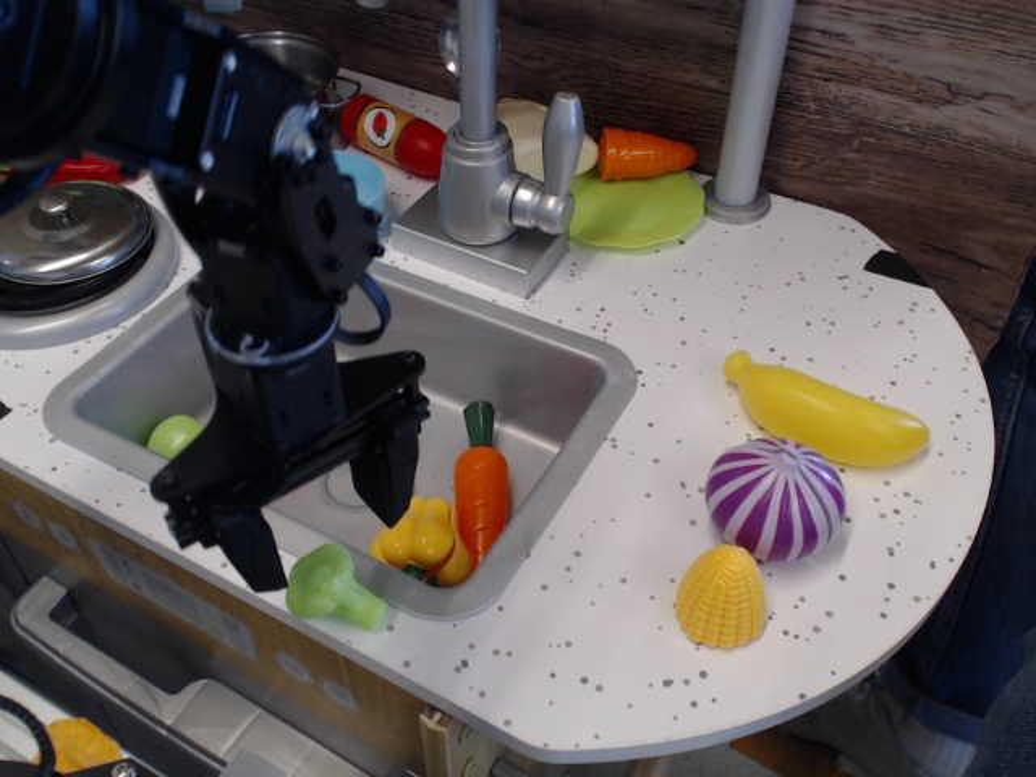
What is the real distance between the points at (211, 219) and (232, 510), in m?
0.098
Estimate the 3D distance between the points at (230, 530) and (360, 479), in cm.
7.6
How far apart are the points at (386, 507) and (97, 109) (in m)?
0.224
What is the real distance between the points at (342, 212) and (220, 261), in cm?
3.7
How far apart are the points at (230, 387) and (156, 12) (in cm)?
14.6
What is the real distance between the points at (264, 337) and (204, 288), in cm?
3.7
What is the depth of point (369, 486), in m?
0.383
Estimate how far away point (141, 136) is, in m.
0.206
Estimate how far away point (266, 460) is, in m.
0.319
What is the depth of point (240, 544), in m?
0.328
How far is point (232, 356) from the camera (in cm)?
28.9
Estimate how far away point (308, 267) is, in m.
0.271
